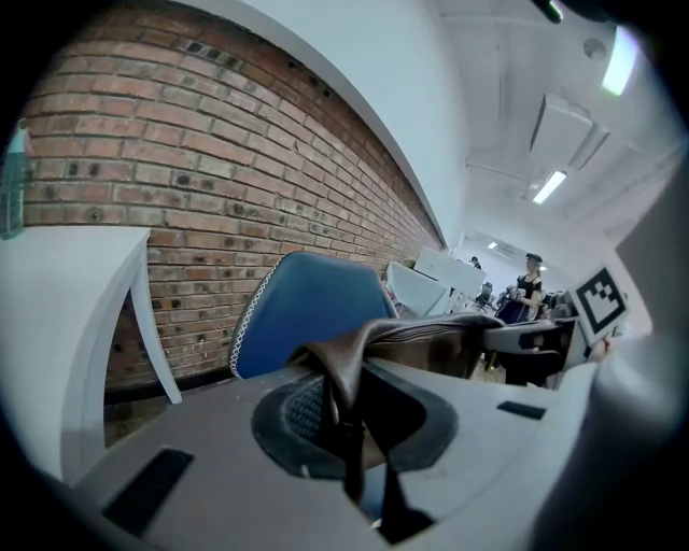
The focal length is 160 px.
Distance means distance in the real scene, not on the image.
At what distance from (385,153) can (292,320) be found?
108.7 cm

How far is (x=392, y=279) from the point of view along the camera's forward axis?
1.537 meters

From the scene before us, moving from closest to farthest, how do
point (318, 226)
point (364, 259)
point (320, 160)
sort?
1. point (320, 160)
2. point (318, 226)
3. point (364, 259)

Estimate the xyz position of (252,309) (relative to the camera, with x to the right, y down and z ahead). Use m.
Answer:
(-0.163, 0.058, 0.259)

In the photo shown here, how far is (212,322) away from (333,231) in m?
0.710

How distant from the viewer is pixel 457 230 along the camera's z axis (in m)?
3.392

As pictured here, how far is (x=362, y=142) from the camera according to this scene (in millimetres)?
707

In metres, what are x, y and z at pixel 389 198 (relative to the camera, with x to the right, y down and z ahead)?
(0.319, -0.573, 1.103)

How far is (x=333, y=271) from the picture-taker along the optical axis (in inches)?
14.99

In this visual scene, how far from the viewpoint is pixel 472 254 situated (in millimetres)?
4869

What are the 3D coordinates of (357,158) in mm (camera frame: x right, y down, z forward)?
(65, -620, 743)

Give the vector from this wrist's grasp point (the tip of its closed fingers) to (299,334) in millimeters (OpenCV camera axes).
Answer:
(-107, 71, 223)

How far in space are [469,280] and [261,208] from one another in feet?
4.933

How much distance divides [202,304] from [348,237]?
2.622ft

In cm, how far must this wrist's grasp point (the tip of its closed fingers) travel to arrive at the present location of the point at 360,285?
32.1

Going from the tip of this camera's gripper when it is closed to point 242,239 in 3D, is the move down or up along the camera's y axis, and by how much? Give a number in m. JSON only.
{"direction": "up", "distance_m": 0.189}

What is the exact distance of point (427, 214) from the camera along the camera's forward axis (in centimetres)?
188.0

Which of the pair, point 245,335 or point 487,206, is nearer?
point 245,335

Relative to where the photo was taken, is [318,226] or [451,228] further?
[451,228]

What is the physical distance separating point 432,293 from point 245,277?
4.454 feet

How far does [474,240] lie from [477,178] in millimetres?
2883

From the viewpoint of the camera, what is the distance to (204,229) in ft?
1.360

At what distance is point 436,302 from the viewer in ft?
4.182

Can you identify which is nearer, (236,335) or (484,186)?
(236,335)

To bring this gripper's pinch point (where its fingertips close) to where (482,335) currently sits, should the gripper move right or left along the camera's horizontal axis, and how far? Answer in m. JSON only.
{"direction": "right", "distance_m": 0.182}

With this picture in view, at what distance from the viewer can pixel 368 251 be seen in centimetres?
119.3

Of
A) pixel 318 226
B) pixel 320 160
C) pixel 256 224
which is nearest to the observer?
pixel 256 224
